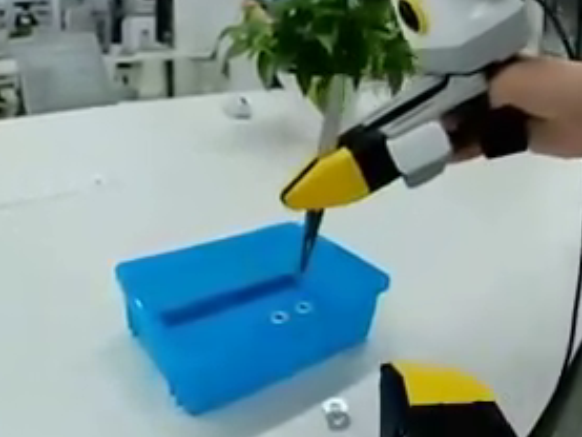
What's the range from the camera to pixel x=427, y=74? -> It's 28.4 centimeters away.
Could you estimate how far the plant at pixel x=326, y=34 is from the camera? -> Close to 69.8 centimeters.
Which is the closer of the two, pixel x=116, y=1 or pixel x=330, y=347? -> The nearer one is pixel x=330, y=347.
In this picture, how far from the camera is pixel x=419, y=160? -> About 23.4 centimeters from the camera.
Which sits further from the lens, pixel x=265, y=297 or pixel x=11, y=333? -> Pixel x=265, y=297.
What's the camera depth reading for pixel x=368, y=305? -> Roughly 31.9 centimeters from the viewpoint.
